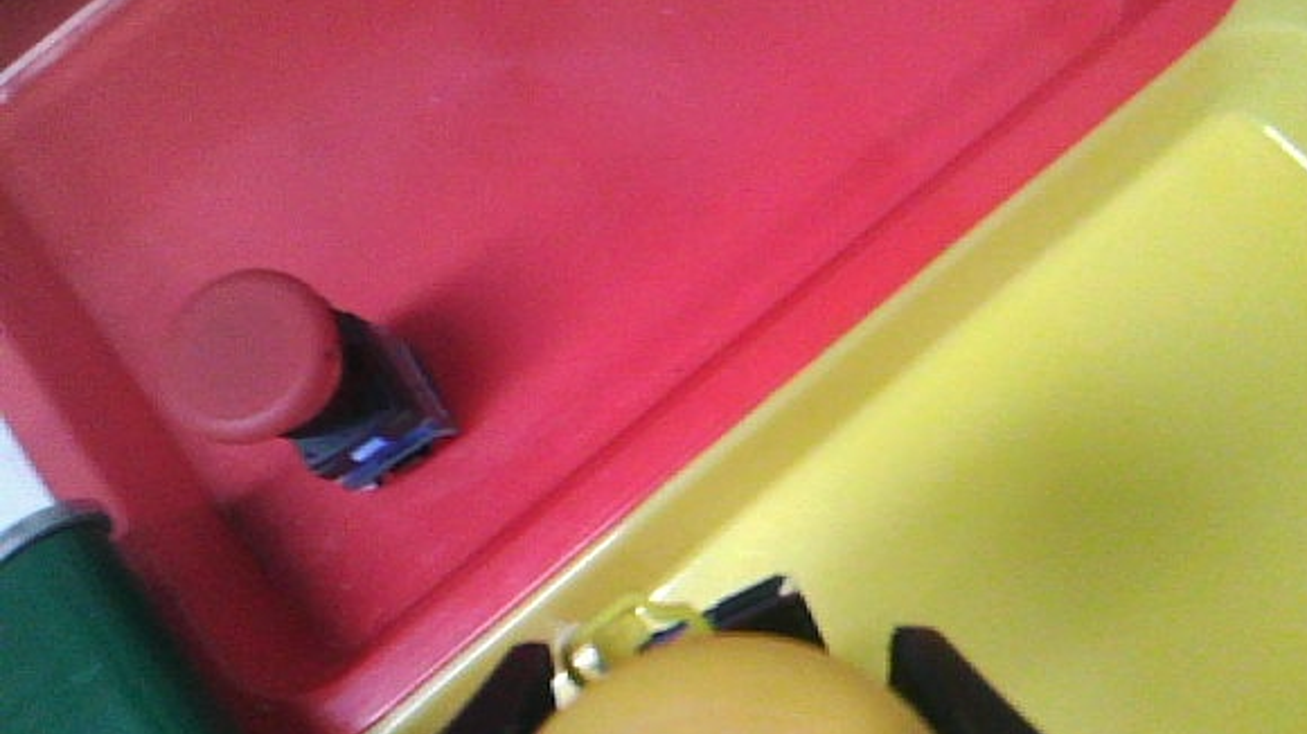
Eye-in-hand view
> Estimate depth: the red tray located at (618, 154). Roughly is fine. Use a full sentence.
The red tray located at (618, 154) is at a depth of 32 cm.
> I need the width of the red button located at (253, 345). Roughly is fine. Use a full sentence.
Edge to edge, the red button located at (253, 345) spans 4 cm.
